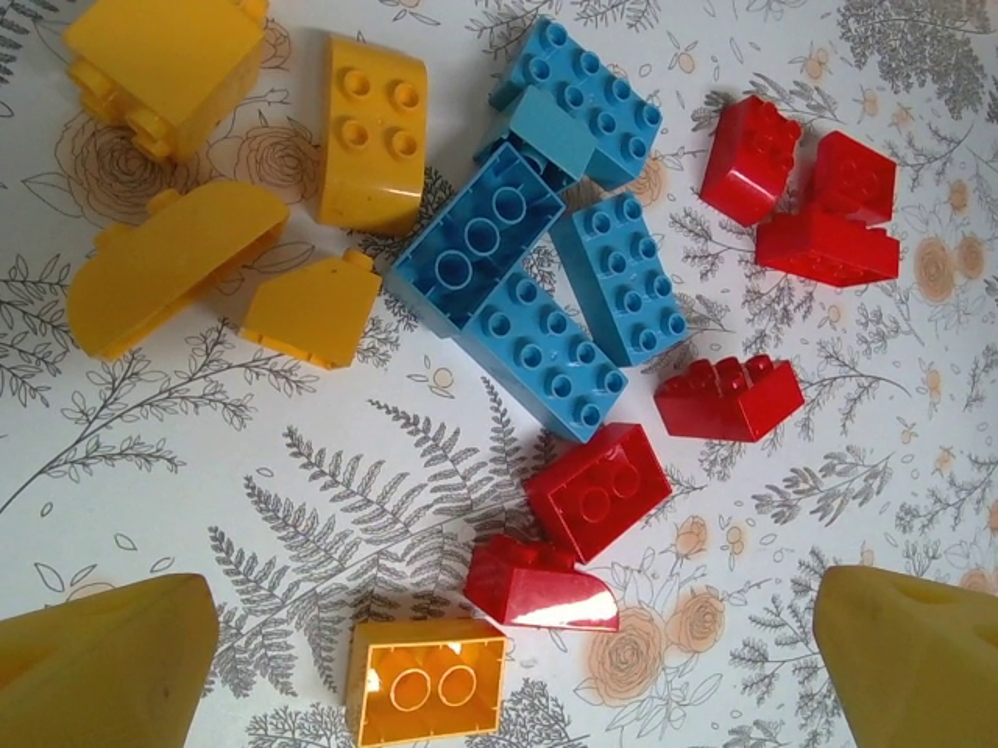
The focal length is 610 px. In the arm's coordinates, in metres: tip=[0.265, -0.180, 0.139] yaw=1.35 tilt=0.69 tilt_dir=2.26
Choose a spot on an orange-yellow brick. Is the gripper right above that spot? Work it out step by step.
Orange-yellow brick: at (309, 312)
Going straight down, the gripper lands at: (346, 502)
Gap right in the picture ≈ -0.017 m
Gap up in the picture ≈ 0.059 m
Picture right, in the arm's axes = (cos(yaw), sin(yaw)) = (cos(1.35), sin(1.35)) = (0.219, 0.976)
Picture up, in the arm's axes = (-sin(yaw), cos(yaw)) = (-0.976, 0.219)
Move = gap right * picture right + gap up * picture up = -0.017 * (0.219, 0.976) + 0.059 * (-0.976, 0.219) = (-0.061, -0.004) m
Goal = tip + move = (0.265, -0.180) + (-0.061, -0.004) = (0.204, -0.184) m
Distance to move = sqrt((-0.061)^2 + (-0.004)^2) = 0.061 m
Lined up (within 0.02 m)? 0.061 >= 0.02, so no
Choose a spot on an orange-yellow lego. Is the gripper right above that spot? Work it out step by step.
Orange-yellow lego: at (376, 128)
Going straight down, the gripper lands at: (346, 502)
Gap right in the picture ≈ 0.004 m
Gap up in the picture ≈ 0.121 m
Picture right, in the arm's axes = (cos(yaw), sin(yaw)) = (cos(1.35), sin(1.35)) = (0.219, 0.976)
Picture up, in the arm's axes = (-sin(yaw), cos(yaw)) = (-0.976, 0.219)
Move = gap right * picture right + gap up * picture up = 0.004 * (0.219, 0.976) + 0.121 * (-0.976, 0.219) = (-0.117, 0.030) m
Goal = tip + move = (0.265, -0.180) + (-0.117, 0.030) = (0.148, -0.150) m
Distance to move = sqrt((-0.117)^2 + 0.030^2) = 0.121 m
Lined up (within 0.02 m)? 0.121 >= 0.02, so no
